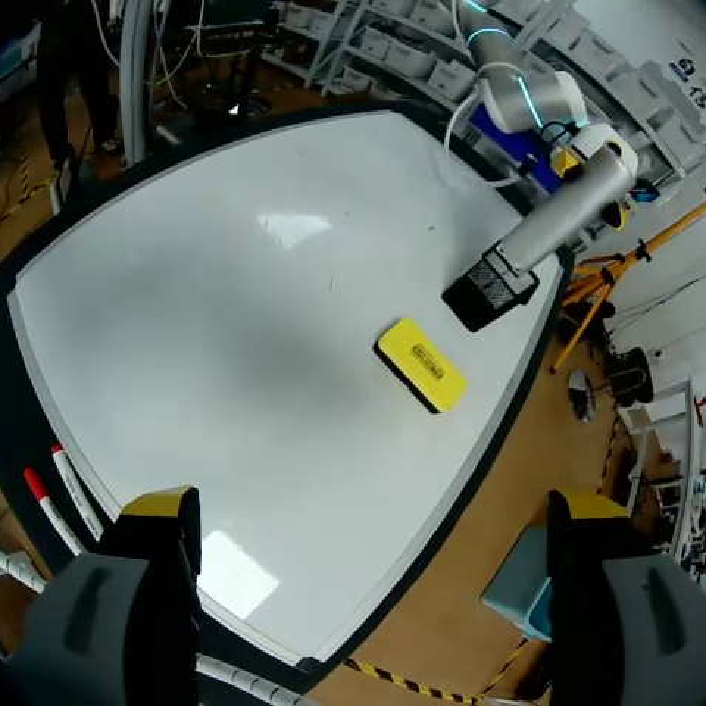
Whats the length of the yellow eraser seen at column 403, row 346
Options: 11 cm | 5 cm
11 cm
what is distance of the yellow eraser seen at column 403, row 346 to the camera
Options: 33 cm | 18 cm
33 cm
